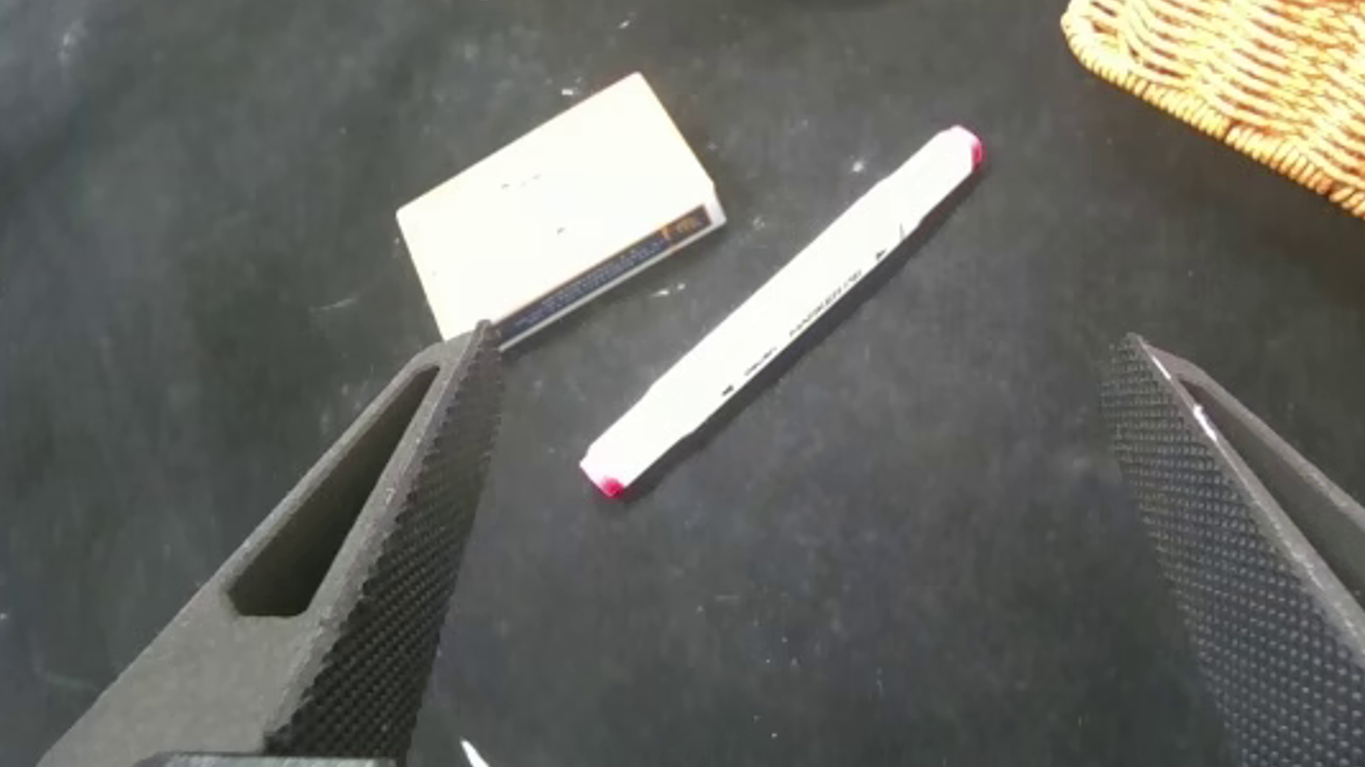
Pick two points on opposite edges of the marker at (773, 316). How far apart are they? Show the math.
Real span ~ 15.0 cm
Edges: (593, 481), (973, 135)
Apparent span = sqrt((973 - 593)**2 + (481 - 135)**2) = 514 px
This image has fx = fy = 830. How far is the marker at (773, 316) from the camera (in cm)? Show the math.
Depth = focal length * real span / apparent span = 830 * 15.0 / 514 = 24.2 cm
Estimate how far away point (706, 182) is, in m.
0.256
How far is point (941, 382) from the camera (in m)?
0.229
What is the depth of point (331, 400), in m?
0.277
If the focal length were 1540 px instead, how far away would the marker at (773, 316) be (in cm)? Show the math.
Depth = focal length * real span / apparent span = 1540 * 15.0 / 514 = 44.9 cm
